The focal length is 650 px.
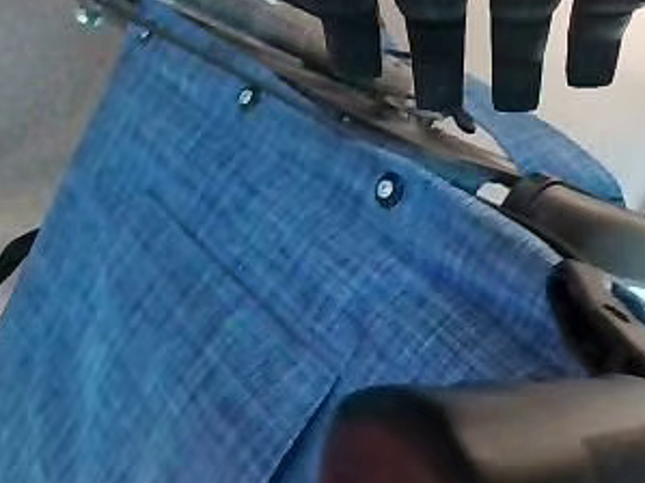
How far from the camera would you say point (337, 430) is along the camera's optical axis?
7.8 cm

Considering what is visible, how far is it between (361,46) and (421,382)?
15.0cm

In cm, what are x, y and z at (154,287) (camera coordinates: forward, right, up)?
(37.7, -8.4, -2.3)

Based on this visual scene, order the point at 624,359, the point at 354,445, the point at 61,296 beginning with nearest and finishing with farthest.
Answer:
1. the point at 354,445
2. the point at 624,359
3. the point at 61,296

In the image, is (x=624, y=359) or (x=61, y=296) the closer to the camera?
(x=624, y=359)

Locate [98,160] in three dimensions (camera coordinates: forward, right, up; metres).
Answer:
(0.448, -0.135, 0.052)

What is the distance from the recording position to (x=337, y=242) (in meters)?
0.31

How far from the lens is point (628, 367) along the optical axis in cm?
14.9

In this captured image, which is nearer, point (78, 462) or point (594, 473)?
point (594, 473)

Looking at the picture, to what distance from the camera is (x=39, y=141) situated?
85.4cm

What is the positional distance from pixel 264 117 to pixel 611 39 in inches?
9.01

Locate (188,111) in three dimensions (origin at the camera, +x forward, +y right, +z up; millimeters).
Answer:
(401, -75, 77)

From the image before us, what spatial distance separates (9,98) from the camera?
2.641 ft

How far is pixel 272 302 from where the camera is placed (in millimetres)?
318

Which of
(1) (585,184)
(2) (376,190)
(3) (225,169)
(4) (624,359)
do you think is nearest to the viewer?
(4) (624,359)

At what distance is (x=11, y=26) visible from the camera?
2.514 ft

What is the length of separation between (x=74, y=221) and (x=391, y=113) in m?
0.21

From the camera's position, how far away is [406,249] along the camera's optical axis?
0.927 ft

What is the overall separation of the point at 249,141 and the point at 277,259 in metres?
0.07

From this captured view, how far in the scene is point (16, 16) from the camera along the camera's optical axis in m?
0.76

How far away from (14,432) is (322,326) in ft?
0.77

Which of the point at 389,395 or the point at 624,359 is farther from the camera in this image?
the point at 624,359

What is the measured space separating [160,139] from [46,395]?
0.513ft
